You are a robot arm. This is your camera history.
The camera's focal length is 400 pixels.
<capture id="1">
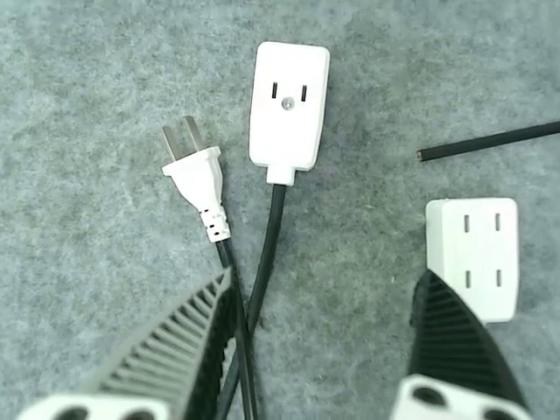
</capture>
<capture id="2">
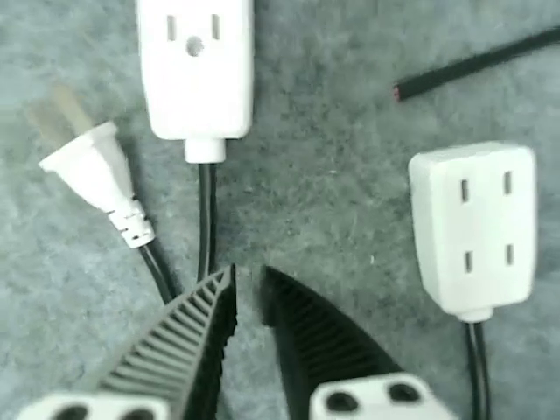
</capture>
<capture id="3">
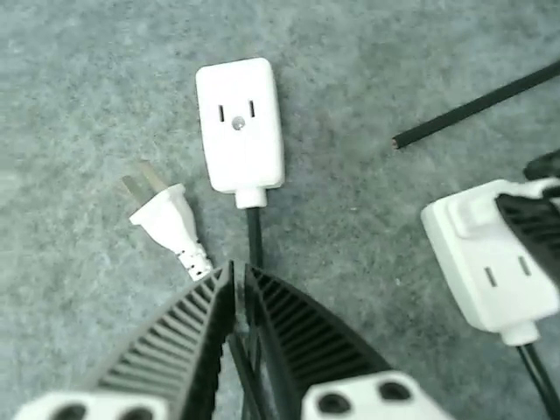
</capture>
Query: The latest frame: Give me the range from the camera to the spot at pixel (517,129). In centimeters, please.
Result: 15.0 centimeters
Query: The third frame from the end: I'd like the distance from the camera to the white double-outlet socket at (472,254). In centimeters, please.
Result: 14.5 centimeters
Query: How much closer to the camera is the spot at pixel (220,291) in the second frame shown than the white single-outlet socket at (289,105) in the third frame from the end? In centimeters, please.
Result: 4.2 centimeters
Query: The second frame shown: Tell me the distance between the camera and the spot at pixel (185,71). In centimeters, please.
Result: 10.1 centimeters
